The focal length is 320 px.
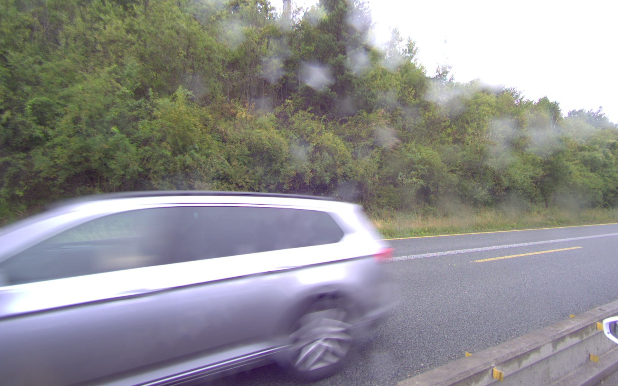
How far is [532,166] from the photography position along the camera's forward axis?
25.9 m

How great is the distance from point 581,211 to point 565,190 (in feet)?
10.2

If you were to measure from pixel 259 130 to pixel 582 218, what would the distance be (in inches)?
884

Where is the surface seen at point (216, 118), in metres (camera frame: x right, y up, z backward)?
(-4.38, 3.39, -14.63)

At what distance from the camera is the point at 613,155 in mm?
37093

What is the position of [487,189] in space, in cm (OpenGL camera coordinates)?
(1216, 35, -2187)

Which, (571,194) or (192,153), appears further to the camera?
(571,194)

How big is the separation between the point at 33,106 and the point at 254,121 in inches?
282

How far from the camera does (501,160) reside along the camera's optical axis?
2191 cm

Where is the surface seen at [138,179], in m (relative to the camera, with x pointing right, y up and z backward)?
(-6.37, 0.58, -11.70)

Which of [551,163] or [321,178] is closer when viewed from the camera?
[321,178]

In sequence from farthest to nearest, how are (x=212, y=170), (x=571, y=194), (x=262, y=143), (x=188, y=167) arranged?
(x=571, y=194) > (x=262, y=143) > (x=212, y=170) > (x=188, y=167)

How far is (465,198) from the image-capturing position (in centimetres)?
2054

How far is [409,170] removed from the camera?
16586mm

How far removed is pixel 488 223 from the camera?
16027 millimetres

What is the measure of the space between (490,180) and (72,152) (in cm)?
2175

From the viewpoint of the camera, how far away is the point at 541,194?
26306 mm

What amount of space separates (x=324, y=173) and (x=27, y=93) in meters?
10.6

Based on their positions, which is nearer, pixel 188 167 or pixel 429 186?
pixel 188 167

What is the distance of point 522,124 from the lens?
94.5 ft

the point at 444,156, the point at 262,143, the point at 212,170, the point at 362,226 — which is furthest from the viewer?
the point at 444,156

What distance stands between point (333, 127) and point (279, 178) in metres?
6.54

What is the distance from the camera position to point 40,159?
8.87 meters
